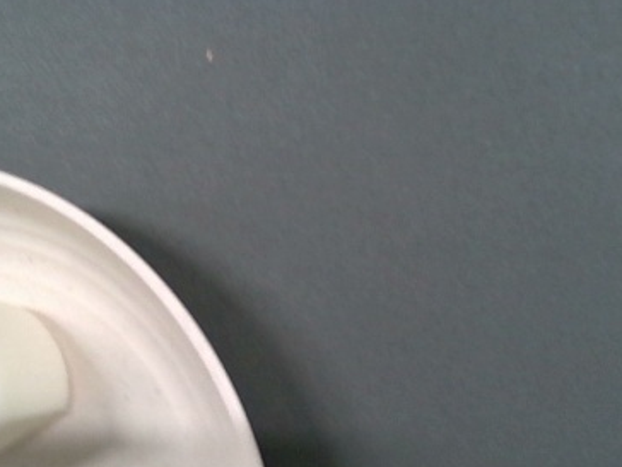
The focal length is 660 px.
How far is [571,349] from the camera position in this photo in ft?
0.513

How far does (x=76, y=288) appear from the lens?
173mm

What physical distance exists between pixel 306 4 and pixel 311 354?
90 mm

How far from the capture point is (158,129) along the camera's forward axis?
0.592 ft

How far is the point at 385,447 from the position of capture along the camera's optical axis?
0.162m

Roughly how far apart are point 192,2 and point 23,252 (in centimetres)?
8.1

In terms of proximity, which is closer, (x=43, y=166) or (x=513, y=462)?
(x=513, y=462)

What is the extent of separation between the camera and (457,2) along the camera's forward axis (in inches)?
6.60

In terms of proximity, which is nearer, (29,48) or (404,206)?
(404,206)

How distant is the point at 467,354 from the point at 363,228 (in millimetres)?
40

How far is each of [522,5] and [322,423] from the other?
113mm

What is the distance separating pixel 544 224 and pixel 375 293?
4.3 cm

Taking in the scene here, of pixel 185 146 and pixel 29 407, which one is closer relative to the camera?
pixel 29 407

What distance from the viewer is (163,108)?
181 mm

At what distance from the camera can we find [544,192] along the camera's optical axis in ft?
0.526

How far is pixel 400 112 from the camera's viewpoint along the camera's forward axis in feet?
0.552

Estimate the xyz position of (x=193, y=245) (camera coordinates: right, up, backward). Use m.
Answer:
(-0.031, -0.003, -0.176)

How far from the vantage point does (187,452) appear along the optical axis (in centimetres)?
15.8

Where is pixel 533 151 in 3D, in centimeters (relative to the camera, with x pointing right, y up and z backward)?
(5.3, 1.9, -16.2)

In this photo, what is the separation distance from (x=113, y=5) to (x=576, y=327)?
0.147 metres

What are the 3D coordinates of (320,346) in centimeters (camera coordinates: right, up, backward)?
(0.2, -2.9, -16.8)
